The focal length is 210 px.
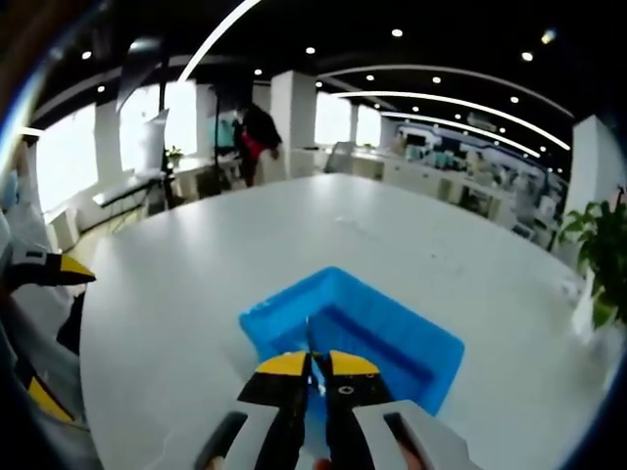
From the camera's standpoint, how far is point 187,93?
2.36 meters

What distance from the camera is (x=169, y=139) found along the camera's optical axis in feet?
8.48

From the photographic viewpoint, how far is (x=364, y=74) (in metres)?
2.84

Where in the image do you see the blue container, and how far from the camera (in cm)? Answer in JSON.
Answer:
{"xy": [398, 345], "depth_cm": 18.6}

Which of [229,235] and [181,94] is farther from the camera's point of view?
[181,94]

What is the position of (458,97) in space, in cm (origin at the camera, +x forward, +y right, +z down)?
(239.1, 266.4, -284.0)

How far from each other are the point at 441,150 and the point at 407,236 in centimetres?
469.9

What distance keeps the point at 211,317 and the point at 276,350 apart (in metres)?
0.10

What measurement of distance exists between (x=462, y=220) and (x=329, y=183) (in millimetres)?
562

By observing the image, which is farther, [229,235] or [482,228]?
[482,228]

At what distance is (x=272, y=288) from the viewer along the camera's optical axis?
0.28 meters

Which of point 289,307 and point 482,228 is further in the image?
point 482,228

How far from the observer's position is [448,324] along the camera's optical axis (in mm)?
220

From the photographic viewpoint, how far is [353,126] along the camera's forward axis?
178.49 inches

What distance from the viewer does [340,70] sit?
8.680ft

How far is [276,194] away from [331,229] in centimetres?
31.6

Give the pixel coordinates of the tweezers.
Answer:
(307,339)

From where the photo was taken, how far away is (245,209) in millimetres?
548

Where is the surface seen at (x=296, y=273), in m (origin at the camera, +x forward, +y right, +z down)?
(0.307, -0.030, 0.038)
